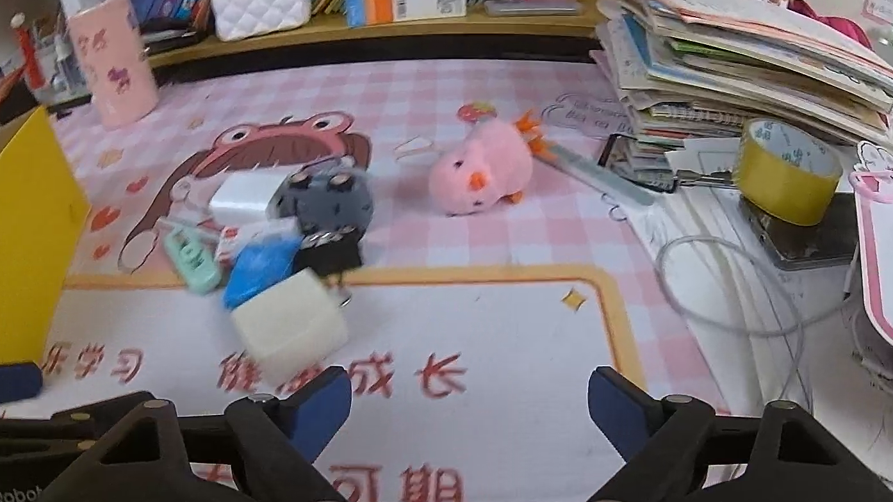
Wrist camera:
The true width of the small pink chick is 4.6 centimeters.
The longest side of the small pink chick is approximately 7.3 centimeters.
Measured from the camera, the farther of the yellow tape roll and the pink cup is the pink cup.
